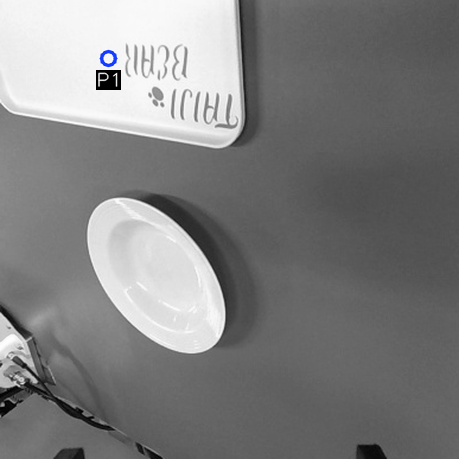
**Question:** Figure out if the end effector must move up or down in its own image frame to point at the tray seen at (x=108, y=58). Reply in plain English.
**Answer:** Pointing the TCP at the tray seen at (x=108, y=58) means moving it in the image up.

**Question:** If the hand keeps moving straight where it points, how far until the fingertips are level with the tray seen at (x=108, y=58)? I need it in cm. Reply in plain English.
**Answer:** Along where the gripper points, the separation between its tips and the tray seen at (x=108, y=58) is 32.7 centimeters.

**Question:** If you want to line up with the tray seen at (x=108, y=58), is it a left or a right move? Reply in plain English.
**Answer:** Relative to my fingers, the tray seen at (x=108, y=58) is on my left.

